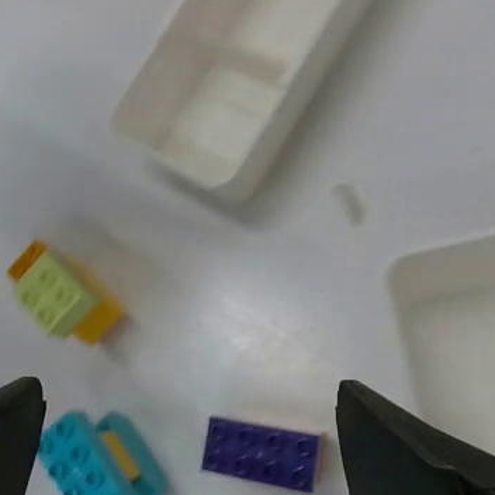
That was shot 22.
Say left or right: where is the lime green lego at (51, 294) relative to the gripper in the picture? Left
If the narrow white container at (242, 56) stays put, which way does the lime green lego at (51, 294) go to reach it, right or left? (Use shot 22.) Right
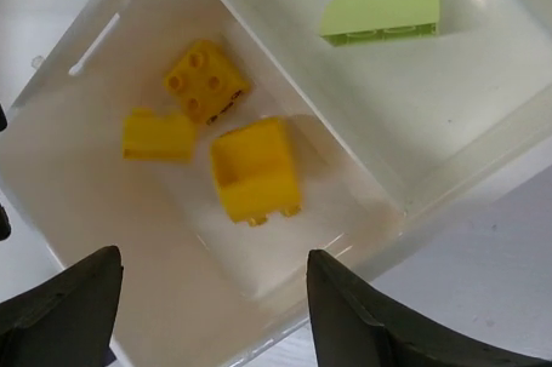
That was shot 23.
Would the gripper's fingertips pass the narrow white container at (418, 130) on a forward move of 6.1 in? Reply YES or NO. YES
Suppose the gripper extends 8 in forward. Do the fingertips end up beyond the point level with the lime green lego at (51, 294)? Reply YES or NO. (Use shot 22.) YES
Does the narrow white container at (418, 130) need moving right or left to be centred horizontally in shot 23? Left
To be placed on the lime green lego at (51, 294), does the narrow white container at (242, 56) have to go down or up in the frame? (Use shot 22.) Down
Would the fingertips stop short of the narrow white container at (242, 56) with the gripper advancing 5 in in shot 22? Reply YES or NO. YES
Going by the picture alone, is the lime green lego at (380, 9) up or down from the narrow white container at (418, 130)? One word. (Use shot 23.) Up
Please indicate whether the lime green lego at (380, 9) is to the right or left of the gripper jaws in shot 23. Right
